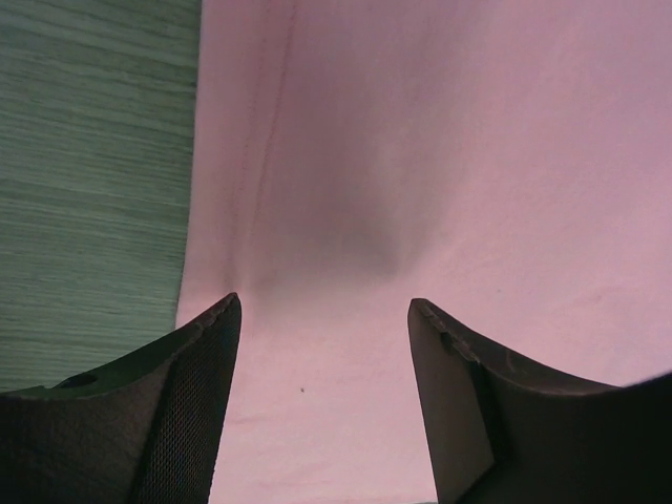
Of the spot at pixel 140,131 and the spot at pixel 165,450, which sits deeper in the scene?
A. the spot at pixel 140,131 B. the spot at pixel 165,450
A.
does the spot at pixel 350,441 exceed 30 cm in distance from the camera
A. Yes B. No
B.
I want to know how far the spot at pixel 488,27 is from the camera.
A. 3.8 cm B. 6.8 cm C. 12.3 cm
C.
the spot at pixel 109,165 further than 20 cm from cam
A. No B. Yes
A.
